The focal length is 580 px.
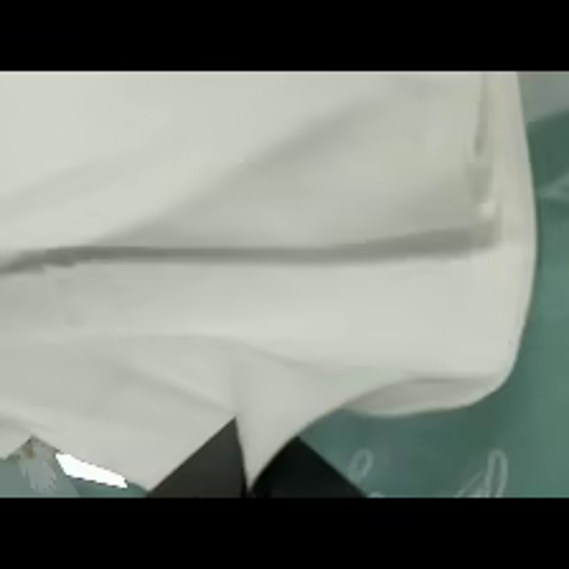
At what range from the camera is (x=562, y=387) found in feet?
0.672

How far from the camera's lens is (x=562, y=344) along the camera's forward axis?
20.0cm

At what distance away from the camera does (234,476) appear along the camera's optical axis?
0.145 m

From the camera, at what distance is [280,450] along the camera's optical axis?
159mm

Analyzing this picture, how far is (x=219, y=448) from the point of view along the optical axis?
16.0cm

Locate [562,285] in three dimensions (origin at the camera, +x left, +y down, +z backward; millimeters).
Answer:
(-105, -10, -194)

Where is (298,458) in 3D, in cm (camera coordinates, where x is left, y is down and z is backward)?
(-1.4, 3.7, -15.3)

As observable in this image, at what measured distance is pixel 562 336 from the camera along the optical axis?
199 millimetres

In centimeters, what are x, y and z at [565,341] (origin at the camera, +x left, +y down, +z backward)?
(-10.8, 0.9, -19.9)

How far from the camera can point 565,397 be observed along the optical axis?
0.674ft

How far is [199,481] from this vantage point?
138 millimetres

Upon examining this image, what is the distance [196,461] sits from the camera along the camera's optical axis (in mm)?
151
